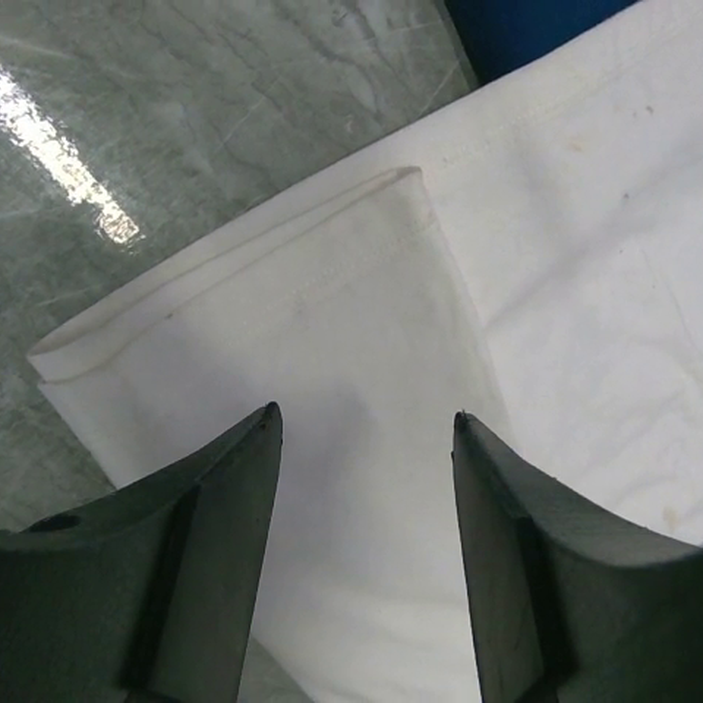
The side of the gripper that the cloth at (604,194) is on is the right.
Ignoring sideways offset, the cloth at (604,194) is ahead of the fingertips along the gripper's pointing direction by 11.0cm.
